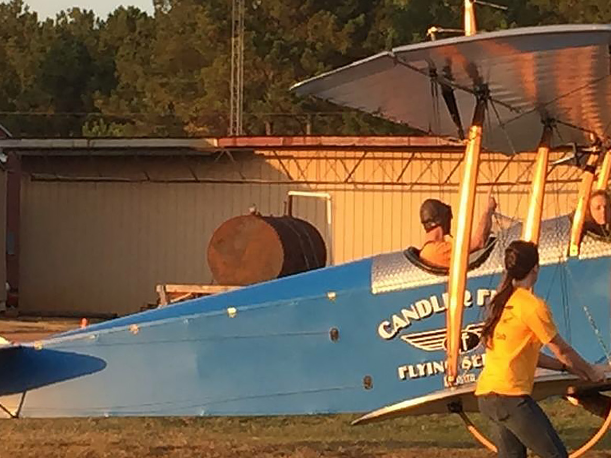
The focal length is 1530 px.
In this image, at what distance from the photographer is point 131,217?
4286 cm

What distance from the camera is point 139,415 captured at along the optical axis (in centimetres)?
1099

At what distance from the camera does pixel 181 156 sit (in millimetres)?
42161

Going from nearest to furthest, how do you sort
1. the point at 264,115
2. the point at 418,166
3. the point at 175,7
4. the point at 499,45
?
the point at 499,45 → the point at 418,166 → the point at 264,115 → the point at 175,7

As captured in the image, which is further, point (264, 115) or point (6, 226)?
point (264, 115)

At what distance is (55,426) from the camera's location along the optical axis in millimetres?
14341

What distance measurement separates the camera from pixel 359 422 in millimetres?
9582

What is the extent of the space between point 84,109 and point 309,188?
29342 mm

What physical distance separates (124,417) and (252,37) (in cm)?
4258

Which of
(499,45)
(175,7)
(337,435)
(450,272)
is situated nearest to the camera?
(499,45)

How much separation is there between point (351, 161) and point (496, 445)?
32.4m

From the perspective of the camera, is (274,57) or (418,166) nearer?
(418,166)

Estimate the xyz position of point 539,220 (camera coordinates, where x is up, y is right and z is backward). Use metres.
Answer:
(0.05, 1.47, -9.51)

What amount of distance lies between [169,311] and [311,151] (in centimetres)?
2937

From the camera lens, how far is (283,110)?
5111 centimetres

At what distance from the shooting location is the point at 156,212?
4248 cm

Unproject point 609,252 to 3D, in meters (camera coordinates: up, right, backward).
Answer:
(-0.16, 2.04, -10.16)

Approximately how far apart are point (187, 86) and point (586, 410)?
47204 mm

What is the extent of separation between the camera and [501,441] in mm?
7694

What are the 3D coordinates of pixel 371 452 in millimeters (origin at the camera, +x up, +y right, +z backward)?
(-1787, 533, -12312)

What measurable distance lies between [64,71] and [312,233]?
3856cm

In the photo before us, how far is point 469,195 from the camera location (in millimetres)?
8436
